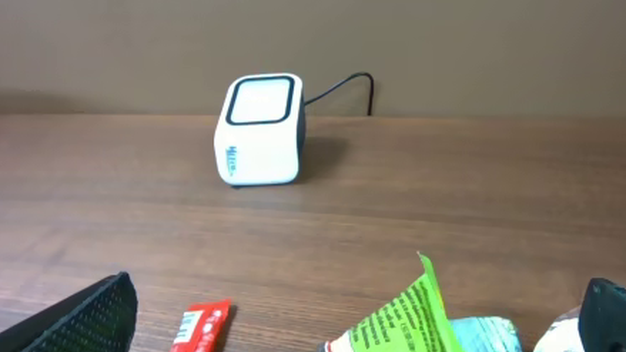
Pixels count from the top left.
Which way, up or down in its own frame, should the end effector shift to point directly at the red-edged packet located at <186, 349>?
Down.
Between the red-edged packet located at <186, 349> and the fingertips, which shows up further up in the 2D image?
The fingertips.
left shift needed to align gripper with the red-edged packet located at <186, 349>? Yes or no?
Yes.
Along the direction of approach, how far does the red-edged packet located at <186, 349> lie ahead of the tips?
14.4 centimeters.
